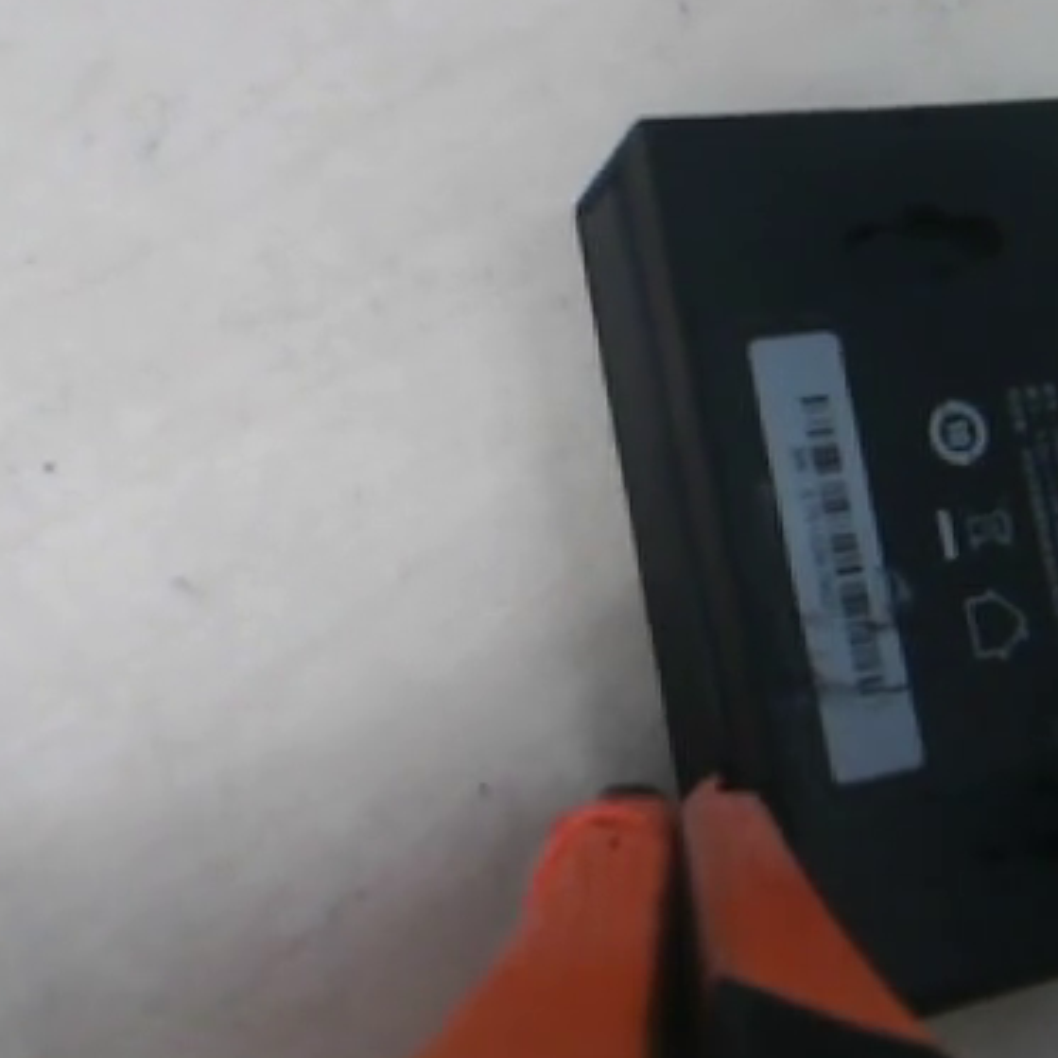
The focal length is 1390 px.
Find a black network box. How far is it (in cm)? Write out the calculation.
Pixel: (937, 599)
Edge pixels: (824, 113), (1021, 982)
Apparent size = sqrt((1021 - 824)**2 + (982 - 113)**2) = 891 px
True size ~ 8.0 cm
Depth = focal length * true size / apparent size = 1390 * 8.0 / 891 = 12.5 cm
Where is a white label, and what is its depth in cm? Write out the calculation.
Pixel: (804, 401)
Edge pixels: (791, 336), (880, 775)
Apparent size = sqrt((880 - 791)**2 + (775 - 336)**2) = 448 px
True size ~ 3.9 cm
Depth = focal length * true size / apparent size = 1390 * 3.9 / 448 = 12.1 cm
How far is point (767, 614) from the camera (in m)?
0.120
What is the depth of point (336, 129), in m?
0.139
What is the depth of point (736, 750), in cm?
12.2
